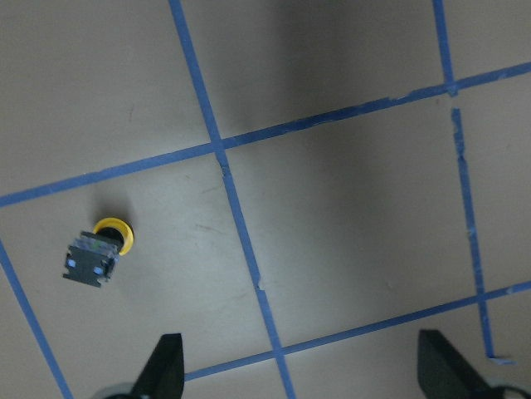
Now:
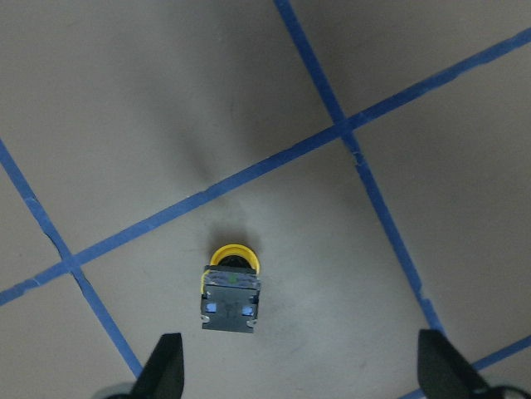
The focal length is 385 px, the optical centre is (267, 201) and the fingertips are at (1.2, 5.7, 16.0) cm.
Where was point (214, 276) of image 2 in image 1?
[82, 241]
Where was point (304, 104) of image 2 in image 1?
[189, 121]
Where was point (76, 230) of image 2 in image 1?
out of view
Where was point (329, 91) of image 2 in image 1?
[211, 116]
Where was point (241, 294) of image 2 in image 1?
[95, 258]
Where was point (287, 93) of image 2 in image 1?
[177, 110]
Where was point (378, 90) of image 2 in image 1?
[250, 123]
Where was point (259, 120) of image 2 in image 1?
[151, 126]
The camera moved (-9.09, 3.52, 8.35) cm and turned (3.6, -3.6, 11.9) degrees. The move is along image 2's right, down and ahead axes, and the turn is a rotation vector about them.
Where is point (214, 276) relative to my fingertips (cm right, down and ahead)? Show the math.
Match in image 1: (82, 241)
Lens distortion: small
Corrected for the turn = (82, 241) rotated by (-3.6, 3.6, -11.9) degrees = (123, 298)
Shift in x = 123 − 214 = -91 px
Pixels from centre = 123 − 267 = -144 px
Depth = (focal length × move right − pixels from centre × move ahead) ÷ shift = (385 × (-9.09) − (-144) × 8.35) ÷ (-91) = (-3499.65 − (-1202.4)) ÷ (-91) = -2297.25 ÷ (-91) = 25.2 cm
Right of the camera = (x − centre x) × depth ÷ focal length = (214 − 267) × 25.2 ÷ 385 = -3.5 cm
Down from the camera = (y − centre y) × depth ÷ focal length = (276 − 201) × 25.2 ÷ 385 = 4.9 cm
Offset = (right, down, depth) − fingertips = (-3.5, 4.9, 25.2) − (1.2, 5.7, 16.0) = (-4.7, -0.8, 9.2) cm
Would the fingertips close on that exact spot? no
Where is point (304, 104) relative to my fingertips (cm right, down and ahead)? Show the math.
Match in image 1: (189, 121)
Lens distortion: small
Corrected for the turn = (189, 121) rotated by (-3.6, 3.6, -11.9) degrees = (202, 161)
Shift in x = 202 − 304 = -102 px
Pixels from centre = 202 − 267 = -65 px
Depth = (focal length × move right − pixels from centre × move ahead) ÷ shift = (385 × (-9.09) − (-65) × 8.35) ÷ (-102) = (-3499.65 − (-542.75)) ÷ (-102) = -2956.9 ÷ (-102) = 29.0 cm
Right of the camera = (x − centre x) × depth ÷ focal length = (304 − 267) × 29.0 ÷ 385 = 2.8 cm
Down from the camera = (y − centre y) × depth ÷ focal length = (104 − 201) × 29.0 ÷ 385 = -7.3 cm
Offset = (right, down, depth) − fingertips = (2.8, -7.3, 29.0) − (1.2, 5.7, 16.0) = (1.6, -13.0, 13.0) cm
Would the fingertips close on that exact spot? no
